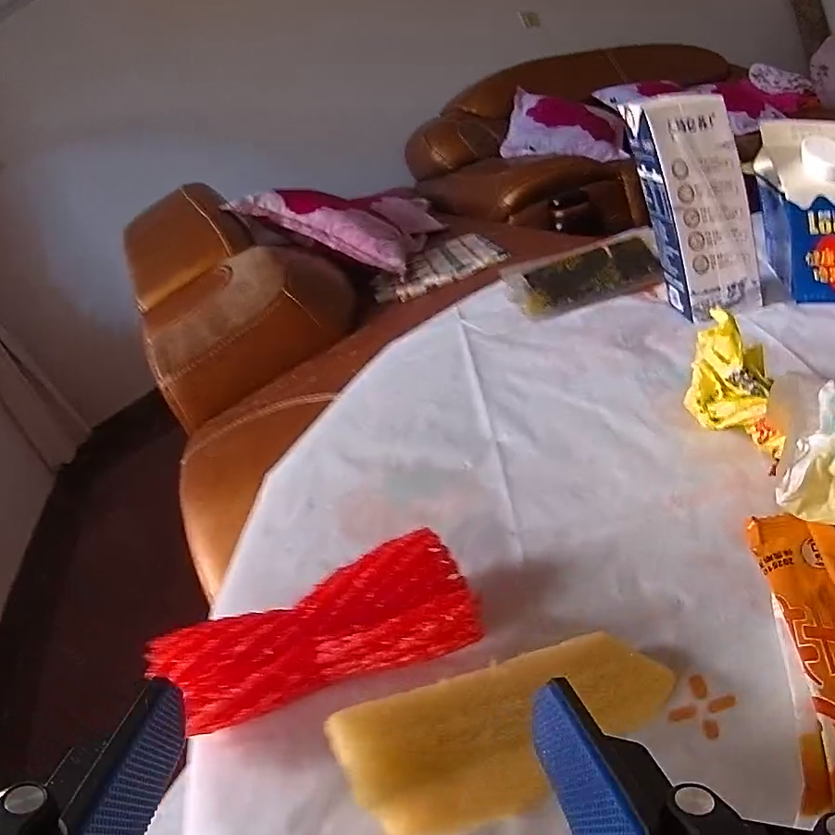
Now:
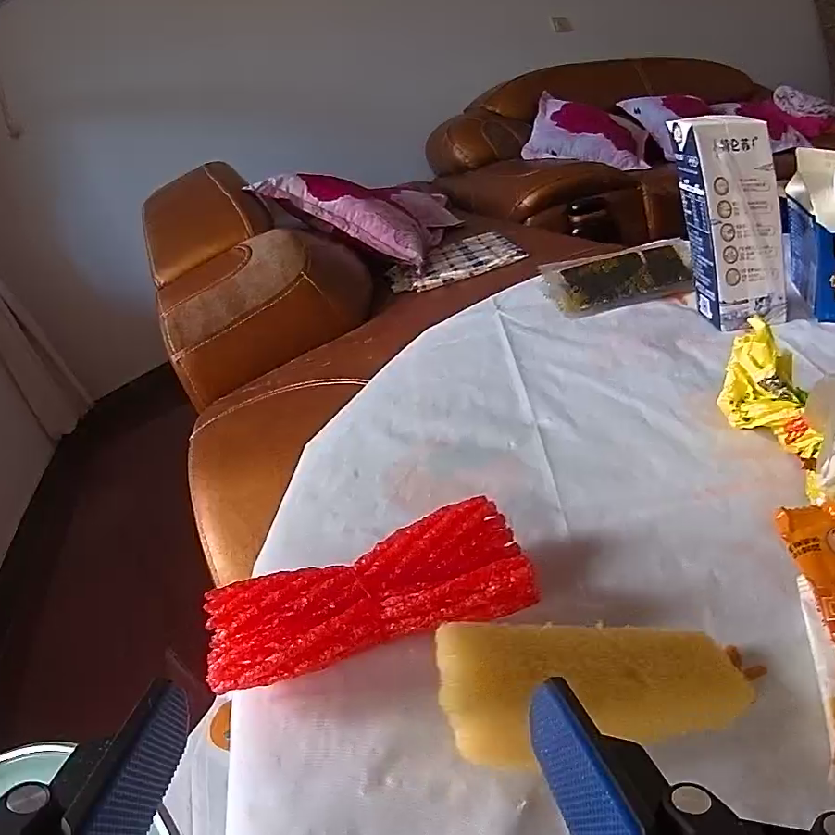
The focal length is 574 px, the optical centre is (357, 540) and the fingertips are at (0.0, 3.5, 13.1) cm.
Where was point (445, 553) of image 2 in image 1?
[384, 591]
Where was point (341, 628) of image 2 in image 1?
[276, 674]
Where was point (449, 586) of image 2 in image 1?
[385, 627]
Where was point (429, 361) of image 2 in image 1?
[388, 380]
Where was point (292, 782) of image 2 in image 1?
[237, 829]
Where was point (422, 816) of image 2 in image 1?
out of view
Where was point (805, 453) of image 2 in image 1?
[780, 453]
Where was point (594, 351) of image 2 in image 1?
[558, 356]
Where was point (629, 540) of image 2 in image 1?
[587, 562]
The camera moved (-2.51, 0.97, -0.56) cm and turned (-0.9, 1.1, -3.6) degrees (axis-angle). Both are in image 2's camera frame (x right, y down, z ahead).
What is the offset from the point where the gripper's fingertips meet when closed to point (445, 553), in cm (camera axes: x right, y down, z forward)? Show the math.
In image 1: (384, 591)
Lens distortion: small
Without the rotation = (384, 591) rotated by (0.9, -1.1, 3.6) degrees = (370, 583)
Parallax in x = 370 − 445 = -75 px
Pixels from centre = 370 − 357 = 13 px
Depth = (focal length × move right − pixels from centre × move ahead) ÷ parallax = (574 × (-2.51) − 13 × (-0.56)) ÷ (-75) = (-1440.74 − (-7.28)) ÷ (-75) = -1433.46 ÷ (-75) = 19.1 cm
Right of the camera = (x − centre x) × depth ÷ focal length = (445 − 357) × 19.1 ÷ 574 = 2.9 cm
Down from the camera = (y − centre y) × depth ÷ focal length = (553 − 540) × 19.1 ÷ 574 = 0.4 cm
Offset = (right, down, depth) − fingertips = (2.9, 0.4, 19.1) − (0.0, 3.5, 13.1) = (2.9, -3.1, 6.0) cm
Between the fingers? no
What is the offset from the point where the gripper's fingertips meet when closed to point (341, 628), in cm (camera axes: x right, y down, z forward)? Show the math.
In image 1: (276, 674)
Lens distortion: small
Without the rotation = (276, 674) rotated by (0.9, -1.1, 3.6) degrees = (257, 659)
Parallax in x = 257 − 341 = -84 px
Pixels from centre = 257 − 357 = -100 px
Depth = (focal length × move right − pixels from centre × move ahead) ÷ parallax = (574 × (-2.51) − (-100) × (-0.56)) ÷ (-84) = (-1440.74 − 56) ÷ (-84) = -1496.74 ÷ (-84) = 17.8 cm
Right of the camera = (x − centre x) × depth ÷ focal length = (341 − 357) × 17.8 ÷ 574 = -0.5 cm
Down from the camera = (y − centre y) × depth ÷ focal length = (628 − 540) × 17.8 ÷ 574 = 2.7 cm
Offset = (right, down, depth) − fingertips = (-0.5, 2.7, 17.8) − (0.0, 3.5, 13.1) = (-0.5, -0.8, 4.7) cm
Between the fingers? no
